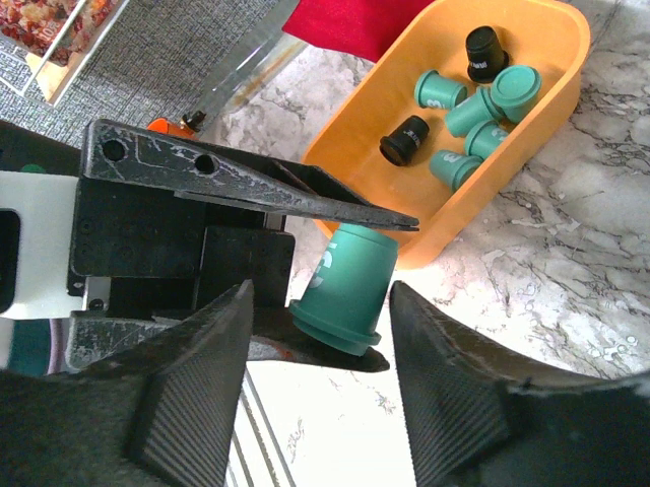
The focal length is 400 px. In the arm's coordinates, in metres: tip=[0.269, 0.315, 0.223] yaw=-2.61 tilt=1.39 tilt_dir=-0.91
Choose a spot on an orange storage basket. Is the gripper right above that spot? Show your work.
Orange storage basket: pixel (542, 32)
Where the gripper would land: (476, 372)
Error right in the picture ≈ 0.110 m
Error up in the picture ≈ 0.243 m
Picture right, in the arm's axes = (cos(yaw), sin(yaw)) = (cos(-2.61), sin(-2.61)) = (-0.862, -0.507)
Picture up, in the arm's axes = (-sin(yaw), cos(yaw)) = (0.507, -0.862)
Move = error right × picture right + error up × picture up = 0.110 × (-0.862, -0.507) + 0.243 × (0.507, -0.862) = (0.028, -0.265) m
Goal = tip + move = (0.269, 0.315) + (0.028, -0.265) = (0.297, 0.050) m
Length of the move = √(0.028² + (-0.265)²) = 0.266 m
Lined up (within 0.02 m)? 0.266 ≥ 0.02, so no
